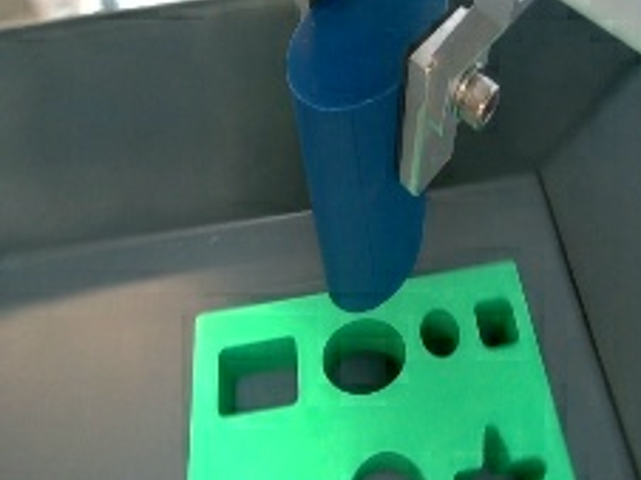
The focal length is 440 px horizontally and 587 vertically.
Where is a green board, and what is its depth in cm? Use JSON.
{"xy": [443, 387], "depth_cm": 28.6}
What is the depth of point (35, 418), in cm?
32.9
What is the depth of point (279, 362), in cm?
32.9
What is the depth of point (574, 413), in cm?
32.5
